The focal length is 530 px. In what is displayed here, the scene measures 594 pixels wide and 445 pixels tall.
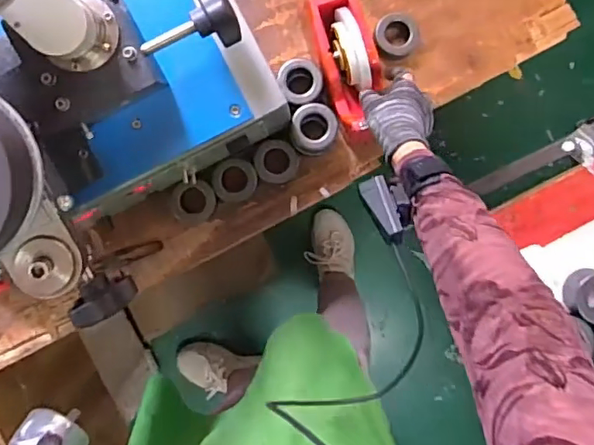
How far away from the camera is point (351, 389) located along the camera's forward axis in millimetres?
698

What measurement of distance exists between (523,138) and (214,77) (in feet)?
3.514

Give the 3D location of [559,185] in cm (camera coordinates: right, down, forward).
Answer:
(35.7, -5.4, 71.7)

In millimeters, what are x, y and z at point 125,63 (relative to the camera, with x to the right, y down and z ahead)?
(-161, -150, 476)

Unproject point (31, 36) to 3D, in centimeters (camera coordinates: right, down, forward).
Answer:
(-21.5, -15.1, 40.9)

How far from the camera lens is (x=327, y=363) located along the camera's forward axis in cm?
74.7

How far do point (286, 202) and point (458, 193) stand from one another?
0.301m

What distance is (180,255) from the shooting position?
0.758m

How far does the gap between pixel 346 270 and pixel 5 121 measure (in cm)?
99.8

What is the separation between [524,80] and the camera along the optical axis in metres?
1.343

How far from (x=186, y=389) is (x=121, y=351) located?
18.0 centimetres

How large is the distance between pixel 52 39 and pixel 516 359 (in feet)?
1.385

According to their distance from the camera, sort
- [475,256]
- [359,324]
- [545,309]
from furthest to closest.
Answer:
[359,324], [475,256], [545,309]

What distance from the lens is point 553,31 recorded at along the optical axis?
0.729m

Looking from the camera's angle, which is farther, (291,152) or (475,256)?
(291,152)

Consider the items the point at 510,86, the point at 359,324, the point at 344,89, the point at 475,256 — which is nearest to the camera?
the point at 475,256

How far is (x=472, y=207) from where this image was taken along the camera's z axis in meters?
0.491

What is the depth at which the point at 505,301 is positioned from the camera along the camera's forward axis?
0.418 meters

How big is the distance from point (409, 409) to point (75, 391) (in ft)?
2.114

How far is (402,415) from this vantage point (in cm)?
115.0

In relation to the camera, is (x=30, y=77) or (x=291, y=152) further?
(x=291, y=152)

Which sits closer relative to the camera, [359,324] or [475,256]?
[475,256]

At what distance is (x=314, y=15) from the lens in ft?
2.107
